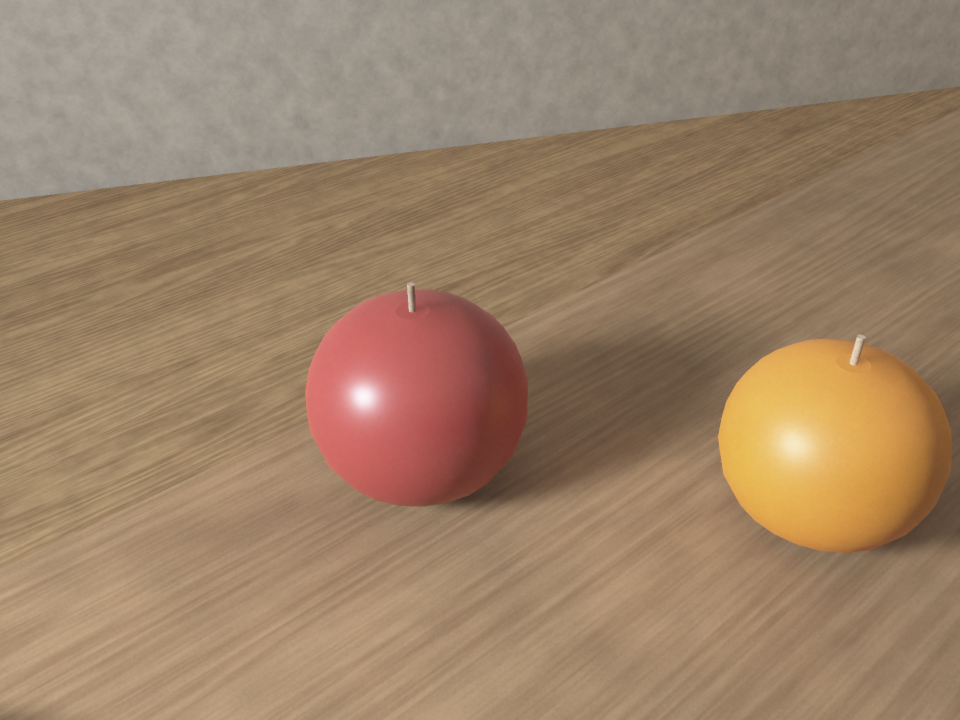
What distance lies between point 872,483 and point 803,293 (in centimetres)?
20.0

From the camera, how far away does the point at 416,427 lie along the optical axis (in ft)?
0.910

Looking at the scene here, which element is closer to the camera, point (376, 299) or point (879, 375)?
point (879, 375)

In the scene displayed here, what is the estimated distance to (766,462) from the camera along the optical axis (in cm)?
27.6

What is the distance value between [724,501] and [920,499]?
0.072 metres

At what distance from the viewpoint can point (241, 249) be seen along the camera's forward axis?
2.228 m

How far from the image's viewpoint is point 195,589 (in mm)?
292

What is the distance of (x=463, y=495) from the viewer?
1.000 ft

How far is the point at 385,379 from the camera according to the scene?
279 mm

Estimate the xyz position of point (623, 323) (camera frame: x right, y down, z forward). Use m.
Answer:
(0.070, -0.018, 0.422)

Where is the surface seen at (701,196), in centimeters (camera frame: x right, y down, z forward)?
(62.4, -46.1, 245.5)

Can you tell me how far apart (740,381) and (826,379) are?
3.3 cm

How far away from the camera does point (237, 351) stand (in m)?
1.854

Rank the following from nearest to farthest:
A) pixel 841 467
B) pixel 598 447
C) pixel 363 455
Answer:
pixel 841 467
pixel 363 455
pixel 598 447

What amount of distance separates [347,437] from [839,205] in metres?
0.374

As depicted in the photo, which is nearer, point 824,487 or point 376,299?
point 824,487

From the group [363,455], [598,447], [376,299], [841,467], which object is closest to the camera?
[841,467]

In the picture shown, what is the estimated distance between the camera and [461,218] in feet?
7.739

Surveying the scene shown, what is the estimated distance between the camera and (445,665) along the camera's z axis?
10.52 inches

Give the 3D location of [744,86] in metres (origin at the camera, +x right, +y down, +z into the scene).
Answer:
(0.894, -0.925, 2.947)

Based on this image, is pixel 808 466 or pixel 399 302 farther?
pixel 399 302

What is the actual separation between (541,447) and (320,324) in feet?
5.369

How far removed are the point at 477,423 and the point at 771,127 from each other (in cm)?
288.3
